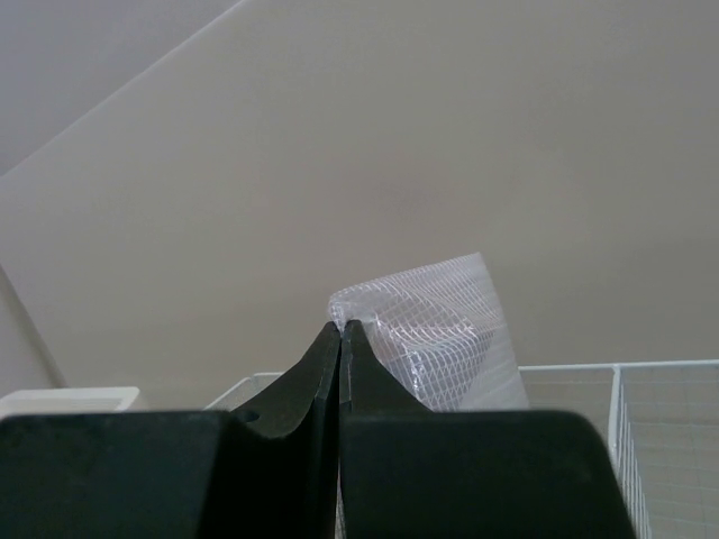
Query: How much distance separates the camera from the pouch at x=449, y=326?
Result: The depth is 0.175 m.
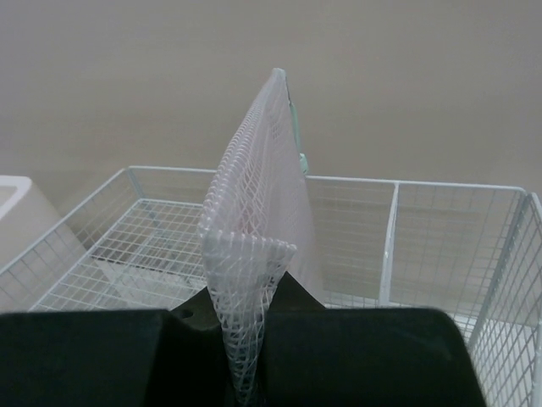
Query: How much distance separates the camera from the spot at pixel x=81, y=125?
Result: The depth is 0.460 m.
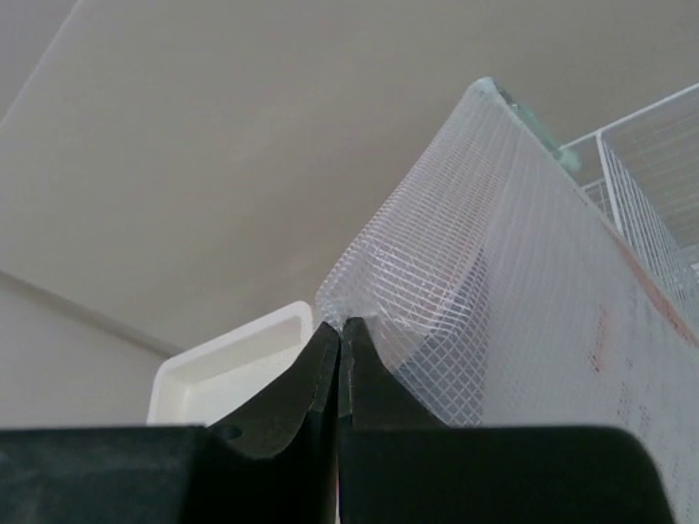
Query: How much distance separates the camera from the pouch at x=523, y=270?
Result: The depth is 0.193 m.
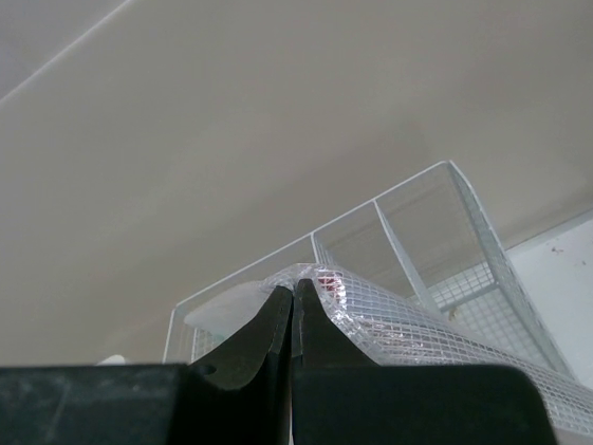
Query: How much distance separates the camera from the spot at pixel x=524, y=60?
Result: The depth is 0.470 m.
